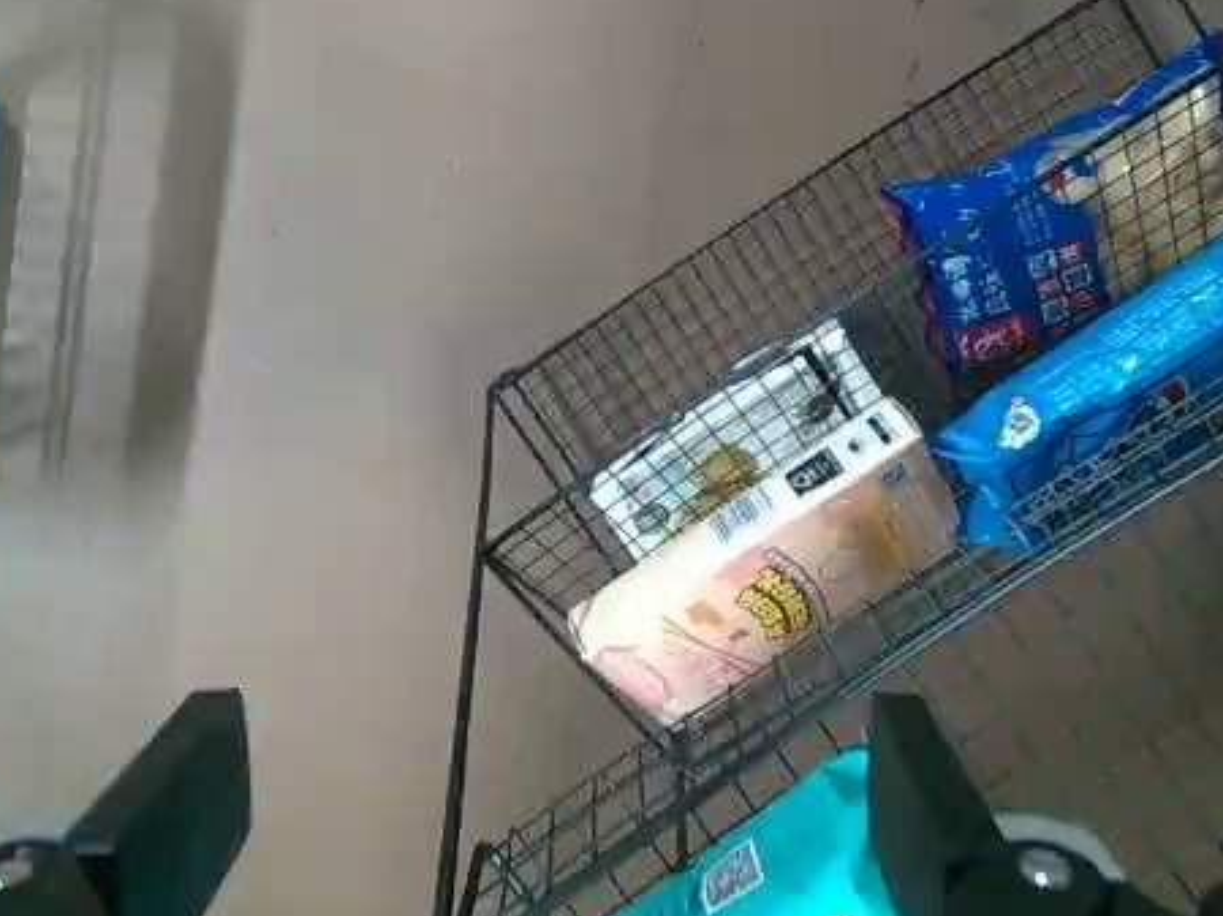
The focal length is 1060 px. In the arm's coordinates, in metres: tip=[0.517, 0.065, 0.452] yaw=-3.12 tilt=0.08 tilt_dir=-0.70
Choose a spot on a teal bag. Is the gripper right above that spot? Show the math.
Teal bag: pixel (756, 884)
Where the gripper would land: (657, 377)
Gap right in the picture ≈ 0.032 m
Gap up in the picture ≈ -0.072 m
Picture right, in the arm's axes = (cos(yaw), sin(yaw)) = (cos(-3.12), sin(-3.12)) = (-1.000, -0.022)
Picture up, in the arm's axes = (-sin(yaw), cos(yaw)) = (0.022, -1.000)
Move = gap right · picture right + gap up · picture up = 0.032 · (-1.000, -0.022) + (-0.072) · (0.022, -1.000) = (-0.034, 0.071) m
New position = tip + move = (0.517, 0.065) + (-0.034, 0.071) = (0.483, 0.136) m
Length of the move = √((-0.034)² + 0.071²) = 0.079 m
Lined up (within 0.02 m)? 0.079 ≥ 0.02, so no
